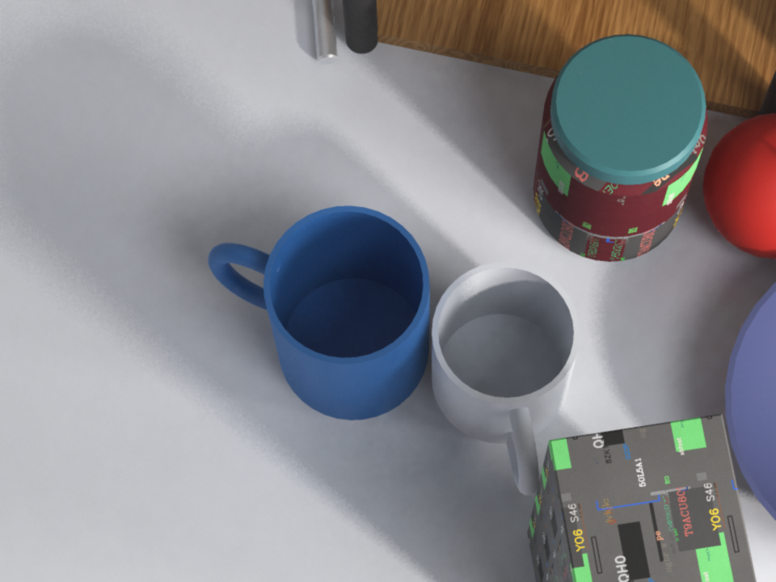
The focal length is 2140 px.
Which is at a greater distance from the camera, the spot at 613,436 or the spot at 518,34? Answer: the spot at 518,34
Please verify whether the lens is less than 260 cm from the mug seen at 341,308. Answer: yes
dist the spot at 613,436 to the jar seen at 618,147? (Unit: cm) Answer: 17.5 cm
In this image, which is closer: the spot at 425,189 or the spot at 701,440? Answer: the spot at 701,440
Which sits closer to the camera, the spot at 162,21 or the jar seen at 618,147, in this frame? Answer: the jar seen at 618,147
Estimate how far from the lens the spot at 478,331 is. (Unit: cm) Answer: 110.6 cm
